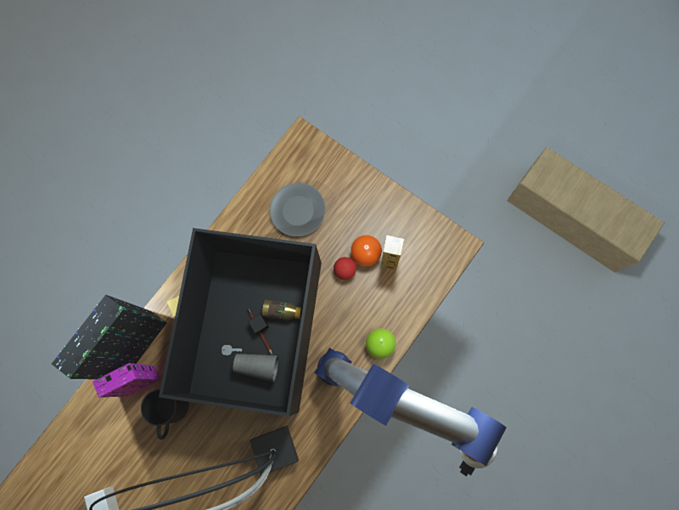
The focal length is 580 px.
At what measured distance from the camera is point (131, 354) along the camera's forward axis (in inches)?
58.67

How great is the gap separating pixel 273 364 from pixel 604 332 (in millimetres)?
1616

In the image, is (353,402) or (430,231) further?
(430,231)

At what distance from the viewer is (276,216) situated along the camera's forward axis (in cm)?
162.3

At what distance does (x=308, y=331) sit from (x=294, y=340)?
8.7 cm

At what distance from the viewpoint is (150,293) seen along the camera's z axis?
8.402 feet

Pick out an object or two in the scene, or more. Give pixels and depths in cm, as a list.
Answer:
- cube [258, 324]: 153.1 cm
- bottle [281, 310]: 152.8 cm
- box [109, 339]: 131.7 cm

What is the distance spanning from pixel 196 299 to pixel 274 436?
39.6cm

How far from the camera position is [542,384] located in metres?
2.422

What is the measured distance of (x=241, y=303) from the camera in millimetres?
1582

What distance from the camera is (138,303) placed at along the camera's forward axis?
255.3cm

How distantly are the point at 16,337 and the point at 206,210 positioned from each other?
0.985 meters

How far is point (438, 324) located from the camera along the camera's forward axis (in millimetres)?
2490

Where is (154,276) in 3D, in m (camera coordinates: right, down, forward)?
(-0.819, 0.096, 2.577)

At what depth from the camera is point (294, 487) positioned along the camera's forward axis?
1478 millimetres

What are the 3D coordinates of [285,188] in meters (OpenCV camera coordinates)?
(-0.151, -0.187, 1.637)

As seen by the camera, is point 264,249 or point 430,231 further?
point 430,231

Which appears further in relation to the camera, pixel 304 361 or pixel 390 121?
pixel 390 121
